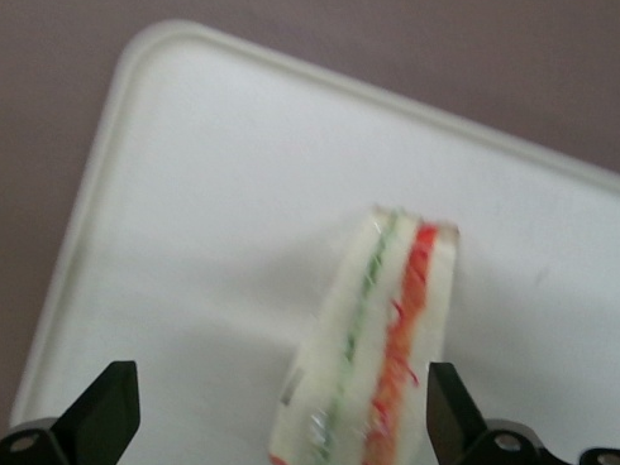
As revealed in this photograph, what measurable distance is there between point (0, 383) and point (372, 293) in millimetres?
228

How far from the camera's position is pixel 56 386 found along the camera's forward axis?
0.944 ft

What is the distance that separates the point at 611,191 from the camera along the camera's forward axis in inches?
9.40

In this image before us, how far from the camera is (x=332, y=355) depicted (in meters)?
0.234

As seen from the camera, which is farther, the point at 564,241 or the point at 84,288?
the point at 84,288

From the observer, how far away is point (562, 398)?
25.3cm

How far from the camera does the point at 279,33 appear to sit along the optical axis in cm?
25.2

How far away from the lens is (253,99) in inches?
10.05

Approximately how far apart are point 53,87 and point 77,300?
119 mm

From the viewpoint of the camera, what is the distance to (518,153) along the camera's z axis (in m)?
0.242

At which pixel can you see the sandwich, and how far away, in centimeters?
[376, 372], 22.6 centimeters

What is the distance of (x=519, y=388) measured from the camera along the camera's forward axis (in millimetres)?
256

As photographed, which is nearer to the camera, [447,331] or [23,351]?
[447,331]

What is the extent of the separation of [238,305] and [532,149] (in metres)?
0.173

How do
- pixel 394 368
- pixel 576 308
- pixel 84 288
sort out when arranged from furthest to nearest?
pixel 84 288 → pixel 576 308 → pixel 394 368

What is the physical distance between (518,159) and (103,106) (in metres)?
0.223

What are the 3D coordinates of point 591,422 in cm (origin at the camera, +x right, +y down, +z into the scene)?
(14.6, 9.9, 25.3)

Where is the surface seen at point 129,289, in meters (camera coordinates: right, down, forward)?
(-0.100, 0.032, 0.276)
